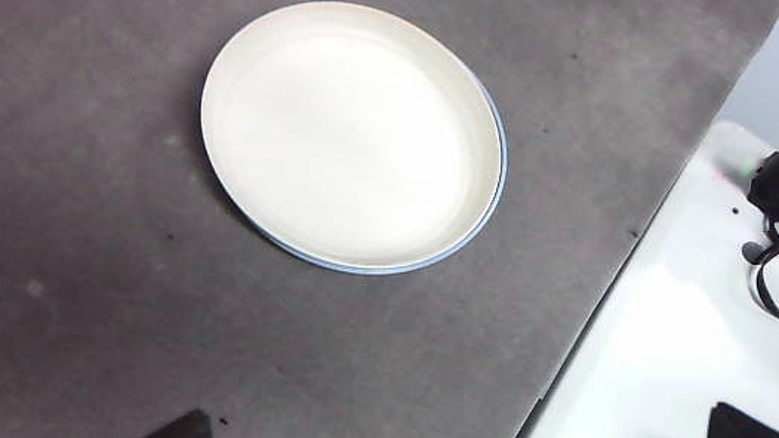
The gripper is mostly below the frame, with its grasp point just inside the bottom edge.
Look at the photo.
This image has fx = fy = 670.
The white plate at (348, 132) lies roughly thirty-nine centimetres from the fingertips.
